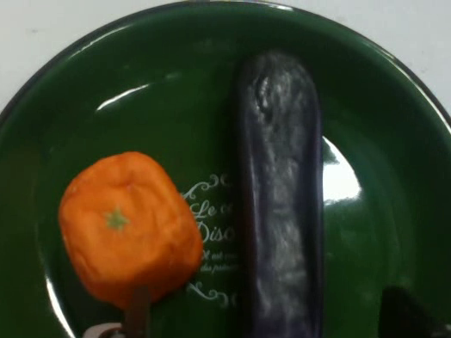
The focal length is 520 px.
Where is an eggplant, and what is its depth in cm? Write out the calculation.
Pixel: (280, 141)
Edges: (242, 217), (321, 215)
Apparent size = √((321 − 242)² + (217 − 215)²) = 79 px
Actual size ≈ 3.3 cm
Distance = focal length × actual size / apparent size = 520 × 3.3 / 79 = 21.7 cm
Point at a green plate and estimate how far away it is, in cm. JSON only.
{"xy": [144, 85], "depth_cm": 26.6}
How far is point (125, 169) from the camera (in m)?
0.209
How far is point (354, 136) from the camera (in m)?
0.255
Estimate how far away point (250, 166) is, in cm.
22.4
